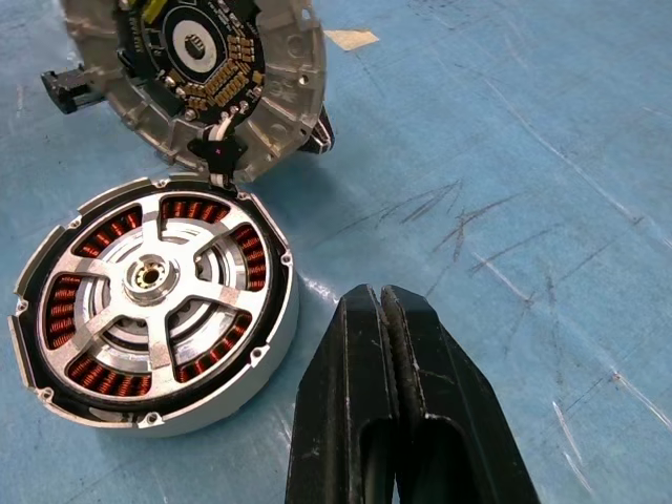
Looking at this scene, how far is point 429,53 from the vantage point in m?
0.248

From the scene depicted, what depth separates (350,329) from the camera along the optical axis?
75mm

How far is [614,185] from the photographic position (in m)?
0.192

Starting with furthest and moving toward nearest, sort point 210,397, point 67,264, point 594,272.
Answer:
point 594,272, point 67,264, point 210,397

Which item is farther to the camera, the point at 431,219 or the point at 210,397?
the point at 431,219

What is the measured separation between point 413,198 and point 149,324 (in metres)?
0.123

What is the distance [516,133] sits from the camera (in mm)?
211

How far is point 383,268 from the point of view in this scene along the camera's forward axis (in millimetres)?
174

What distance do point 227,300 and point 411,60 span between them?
0.189 m

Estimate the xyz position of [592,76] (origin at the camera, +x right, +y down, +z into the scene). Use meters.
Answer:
(0.148, -0.100, 0.231)

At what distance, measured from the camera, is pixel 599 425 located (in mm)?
140

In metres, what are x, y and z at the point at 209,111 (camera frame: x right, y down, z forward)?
(-0.042, -0.049, 0.145)

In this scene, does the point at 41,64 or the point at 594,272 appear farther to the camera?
the point at 41,64

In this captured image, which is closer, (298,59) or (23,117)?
(298,59)

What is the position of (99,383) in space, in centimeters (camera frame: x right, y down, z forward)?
(-7.1, 4.0, 12.7)

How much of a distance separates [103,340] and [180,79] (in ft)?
0.296

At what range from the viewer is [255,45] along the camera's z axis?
0.420 ft

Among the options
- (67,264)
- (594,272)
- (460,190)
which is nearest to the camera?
(67,264)

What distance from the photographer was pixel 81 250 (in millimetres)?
147

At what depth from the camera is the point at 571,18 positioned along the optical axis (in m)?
0.260

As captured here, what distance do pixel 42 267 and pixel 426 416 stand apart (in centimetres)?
14.1

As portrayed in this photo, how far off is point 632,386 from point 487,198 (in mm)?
92

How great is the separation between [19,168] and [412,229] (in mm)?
202
